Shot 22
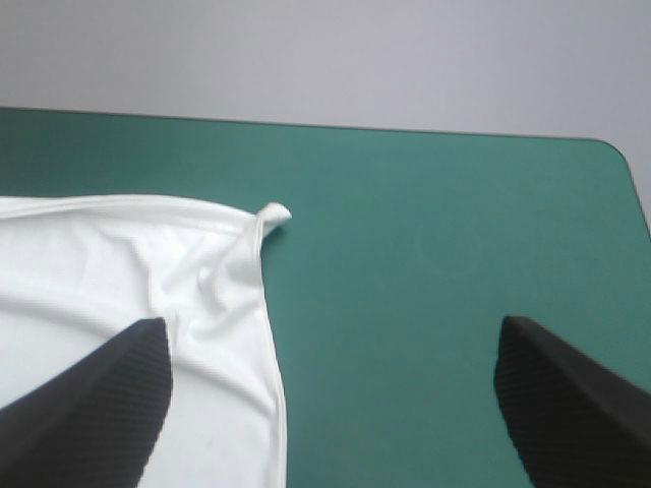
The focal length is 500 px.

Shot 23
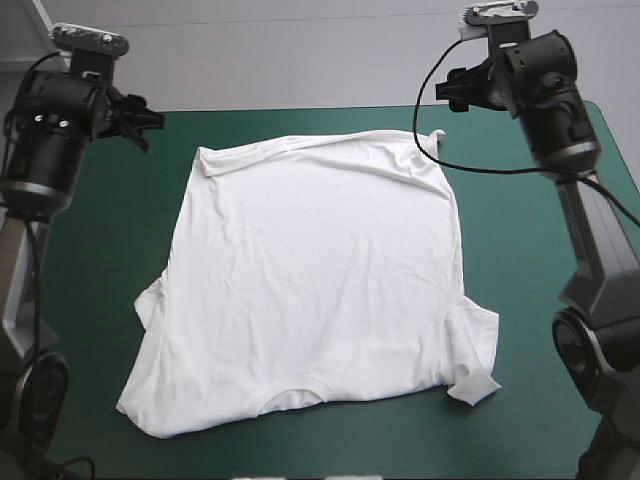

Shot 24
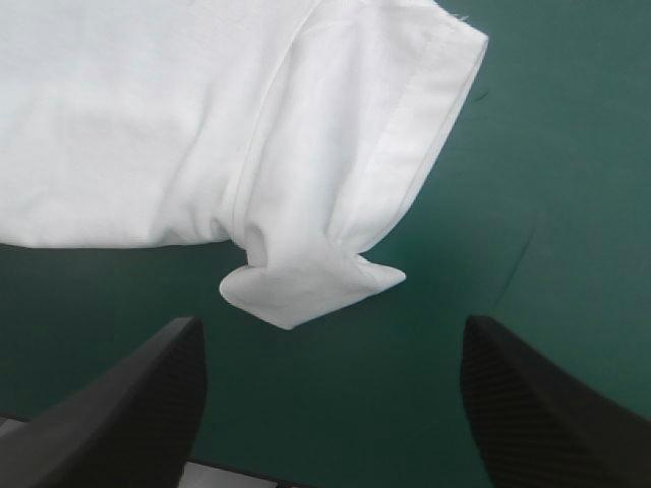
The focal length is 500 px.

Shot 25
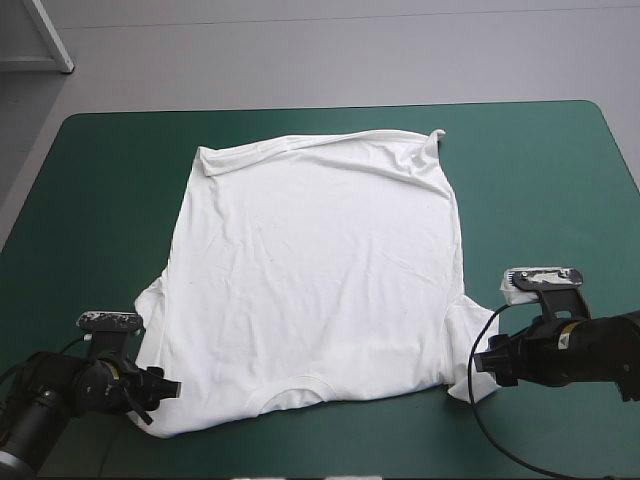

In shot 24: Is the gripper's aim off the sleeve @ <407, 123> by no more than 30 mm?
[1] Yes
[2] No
2
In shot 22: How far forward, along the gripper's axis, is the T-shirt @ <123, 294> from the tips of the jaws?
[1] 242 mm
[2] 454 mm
1
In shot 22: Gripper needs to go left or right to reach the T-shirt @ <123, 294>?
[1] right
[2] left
2
